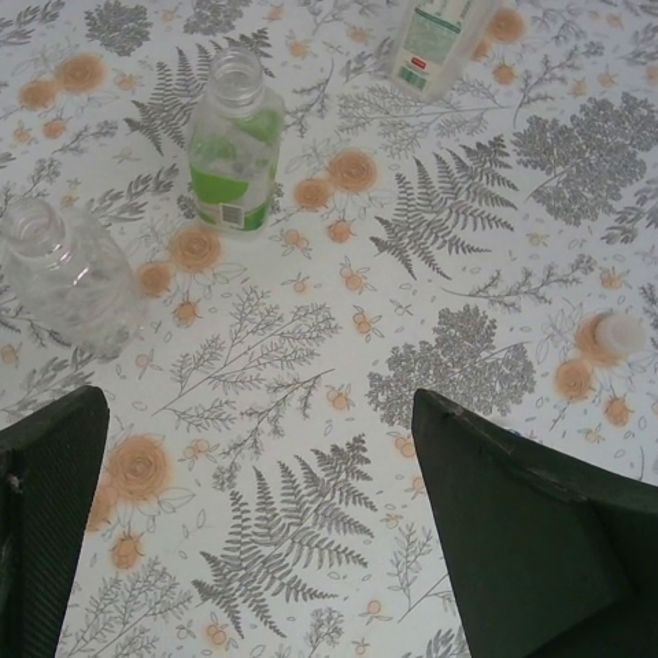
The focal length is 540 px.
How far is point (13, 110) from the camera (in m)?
0.456
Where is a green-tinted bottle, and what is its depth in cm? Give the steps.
Position in the image: (235, 144)
Endpoints: (188, 133), (280, 145)
Apparent span = sqrt((280 - 188)^2 + (145 - 133)^2) = 93 px
Actual span: about 5.8 cm
Depth = focal length * actual span / apparent span = 540 * 5.8 / 93 = 33.7 cm
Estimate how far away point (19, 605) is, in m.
0.097
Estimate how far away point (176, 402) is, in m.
0.396
